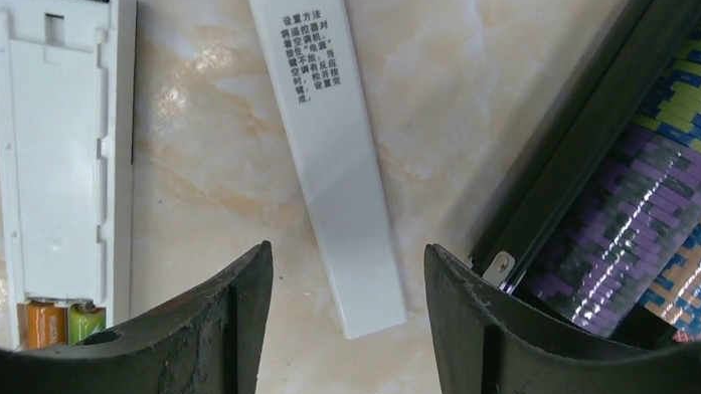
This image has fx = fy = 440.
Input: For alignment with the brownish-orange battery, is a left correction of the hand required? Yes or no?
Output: Yes.
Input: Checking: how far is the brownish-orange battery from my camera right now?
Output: The camera is 13.4 centimetres from the brownish-orange battery.
